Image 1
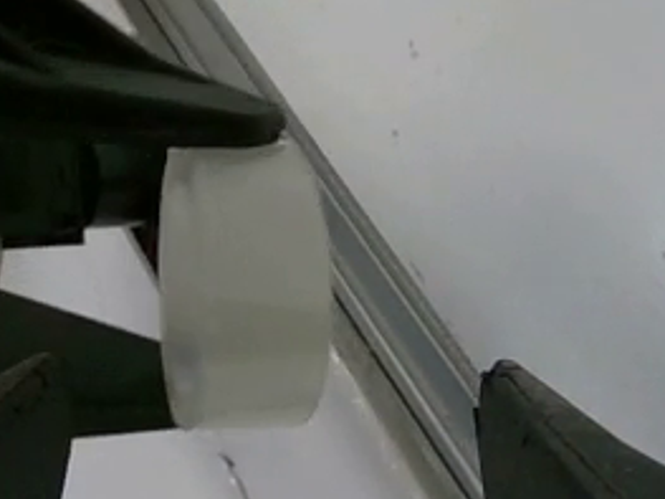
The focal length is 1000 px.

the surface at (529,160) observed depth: 411 mm.
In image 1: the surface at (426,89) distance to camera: 459 mm.
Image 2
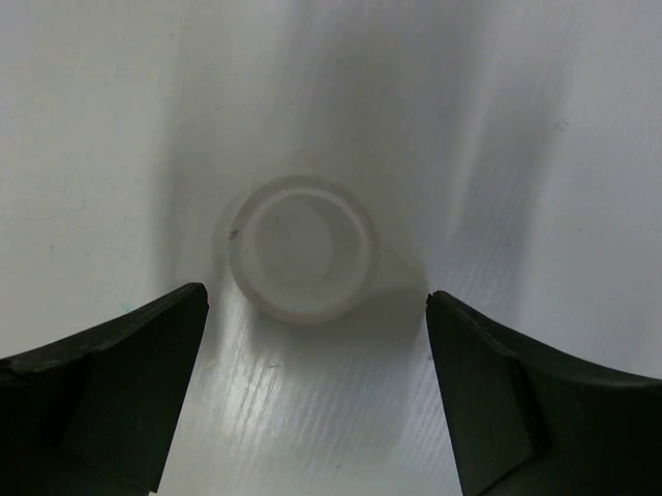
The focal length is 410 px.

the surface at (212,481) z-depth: 168 mm.
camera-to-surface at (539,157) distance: 150 mm.
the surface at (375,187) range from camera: 150 mm.
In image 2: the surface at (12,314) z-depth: 155 mm.
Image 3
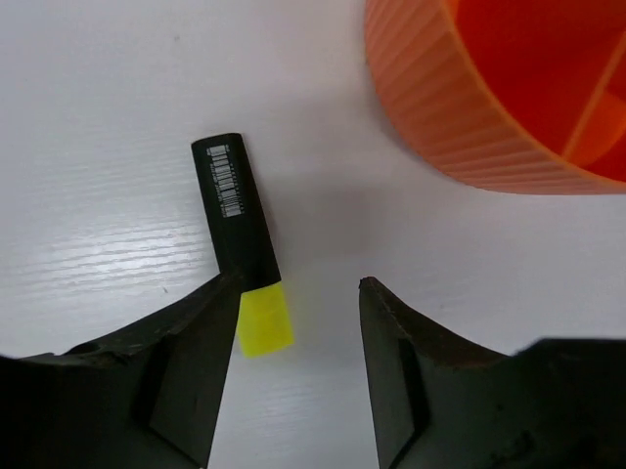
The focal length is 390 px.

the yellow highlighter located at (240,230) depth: 177 mm.
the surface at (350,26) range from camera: 188 mm.
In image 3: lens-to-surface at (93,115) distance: 177 mm.
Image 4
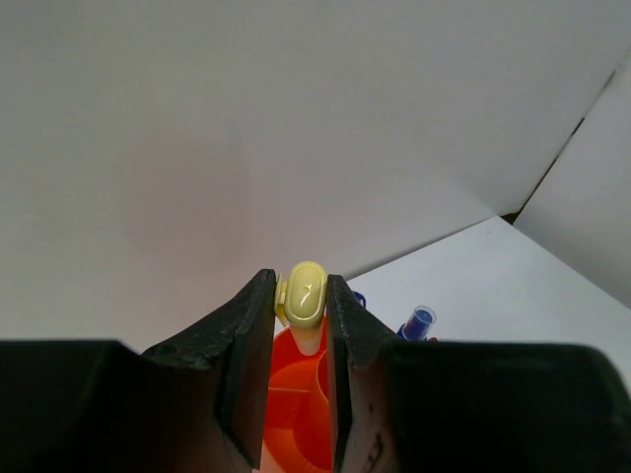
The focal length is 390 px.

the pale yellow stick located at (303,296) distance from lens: 127 mm.
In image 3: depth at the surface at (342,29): 187 mm.
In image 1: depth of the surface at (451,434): 463 mm.
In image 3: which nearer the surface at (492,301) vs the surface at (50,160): The surface at (50,160).
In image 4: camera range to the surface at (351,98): 300 mm.
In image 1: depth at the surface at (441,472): 473 mm.
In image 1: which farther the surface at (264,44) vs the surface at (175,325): The surface at (264,44).
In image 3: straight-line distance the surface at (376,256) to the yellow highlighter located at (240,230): 72 mm.
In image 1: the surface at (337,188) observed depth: 522 mm.
